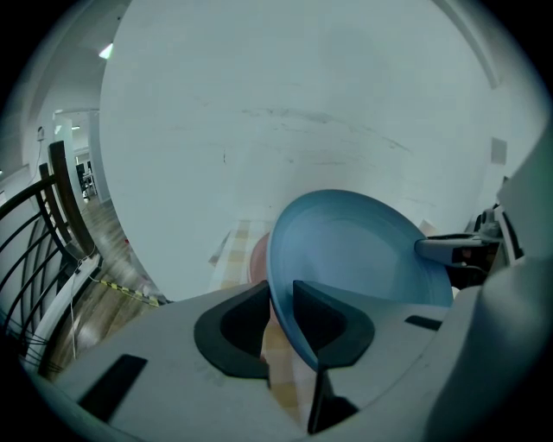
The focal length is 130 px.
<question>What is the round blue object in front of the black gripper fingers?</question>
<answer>The round blue object is a plate.</answer>
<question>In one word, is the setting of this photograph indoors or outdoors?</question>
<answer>Indoors</answer>
<question>How much is the distance from the pink plate located at <257, 259> to the point at <162, 268>? In centimetres, please. No need to be exact. Answer in a sentence.</question>
<answer>In the real scene, the pink plate located at <257, 259> and the point at <162, 268> are separated by 59 centimeters, point to point.</answer>
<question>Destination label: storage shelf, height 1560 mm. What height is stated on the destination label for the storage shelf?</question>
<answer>The stated height of the storage shelf is 1560 mm.</answer>
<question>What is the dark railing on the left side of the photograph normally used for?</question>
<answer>A railing is normally used to keep people from falling and to give them something to hold.</answer>
<question>How do the pink plate located at <257, 259> and the point at <306, 262> compare, which is closer to the camera? Answer in a sentence.</question>
<answer>In this photo, of the pink plate located at <257, 259> and the point at <306, 262>, the one closer to the camera is the point at <306, 262>.</answer>
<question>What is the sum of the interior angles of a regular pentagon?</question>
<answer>540 degrees</answer>
<question>Is the point at <162, 268> or is the point at <355, 109> the farther one from the camera? Answer in a sentence.</question>
<answer>As for the point at <162, 268> and the point at <355, 109>, the farther away is the point at <162, 268>.</answer>
<question>Tell me how far into the scene the point at <225, 204> sits, measured from the camera. In centimetres, please. No need to be exact. Answer in a sentence.</question>
<answer>The camera is separated from the point at <225, 204> by 34 centimeters.</answer>
